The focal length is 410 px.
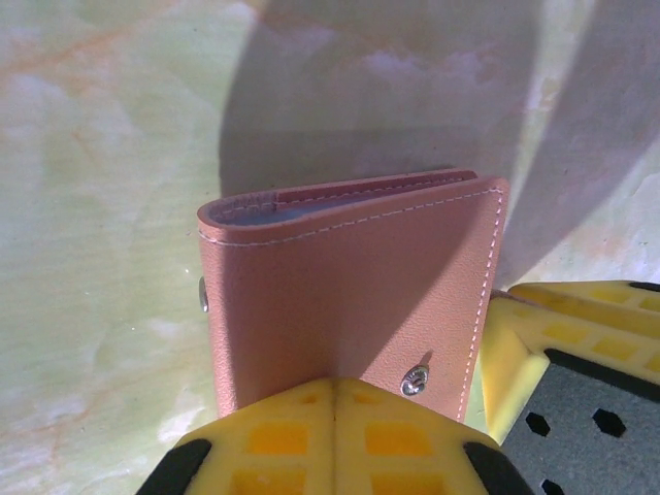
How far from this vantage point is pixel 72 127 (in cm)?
6.3

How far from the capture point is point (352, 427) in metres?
0.07

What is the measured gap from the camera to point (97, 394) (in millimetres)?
81

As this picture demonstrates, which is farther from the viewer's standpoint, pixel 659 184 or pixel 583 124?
pixel 659 184

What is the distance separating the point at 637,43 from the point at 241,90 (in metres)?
0.14

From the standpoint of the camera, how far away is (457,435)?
0.214 ft

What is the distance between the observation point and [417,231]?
8.7cm

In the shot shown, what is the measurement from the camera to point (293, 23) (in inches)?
2.96

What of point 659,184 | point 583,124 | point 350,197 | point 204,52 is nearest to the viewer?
point 204,52

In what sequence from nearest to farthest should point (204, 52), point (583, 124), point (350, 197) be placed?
point (204, 52) → point (350, 197) → point (583, 124)

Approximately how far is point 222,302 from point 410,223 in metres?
0.04

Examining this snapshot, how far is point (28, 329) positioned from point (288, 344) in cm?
4.6

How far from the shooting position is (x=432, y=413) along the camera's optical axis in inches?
2.86

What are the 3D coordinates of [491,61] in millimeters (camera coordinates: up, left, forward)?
(48, -42, 104)

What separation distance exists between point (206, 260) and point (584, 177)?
0.14m

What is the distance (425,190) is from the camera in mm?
85

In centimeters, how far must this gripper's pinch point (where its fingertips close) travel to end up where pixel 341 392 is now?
1.4

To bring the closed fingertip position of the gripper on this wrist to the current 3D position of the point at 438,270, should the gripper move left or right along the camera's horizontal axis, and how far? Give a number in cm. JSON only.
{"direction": "right", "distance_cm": 2.5}

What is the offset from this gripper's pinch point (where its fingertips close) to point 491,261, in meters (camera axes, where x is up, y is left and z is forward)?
(0.026, -0.040, 0.009)

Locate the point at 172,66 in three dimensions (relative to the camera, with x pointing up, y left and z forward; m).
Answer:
(0.030, 0.026, 0.068)

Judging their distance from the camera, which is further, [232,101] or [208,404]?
[208,404]

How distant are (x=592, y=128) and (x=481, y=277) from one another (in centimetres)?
7.8

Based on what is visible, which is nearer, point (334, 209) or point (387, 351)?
point (334, 209)

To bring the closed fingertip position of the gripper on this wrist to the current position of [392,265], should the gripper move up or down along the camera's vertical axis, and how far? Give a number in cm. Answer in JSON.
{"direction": "up", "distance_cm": 2.6}

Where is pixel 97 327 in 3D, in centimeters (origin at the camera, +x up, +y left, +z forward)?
(-1.5, 4.4, 7.6)

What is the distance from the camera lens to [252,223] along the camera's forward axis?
0.07 m
